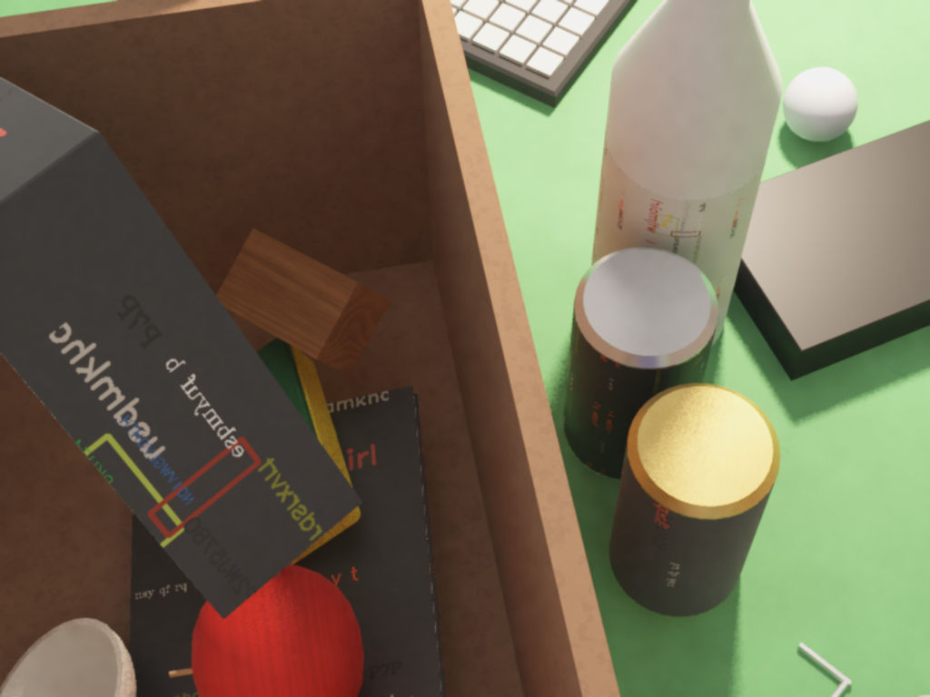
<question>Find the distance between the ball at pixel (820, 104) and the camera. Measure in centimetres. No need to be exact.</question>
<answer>85</answer>
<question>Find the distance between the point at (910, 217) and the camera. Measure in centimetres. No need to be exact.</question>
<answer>82</answer>
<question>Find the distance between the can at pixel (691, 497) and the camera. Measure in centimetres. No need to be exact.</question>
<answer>63</answer>
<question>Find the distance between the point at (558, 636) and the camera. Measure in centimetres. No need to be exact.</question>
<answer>53</answer>
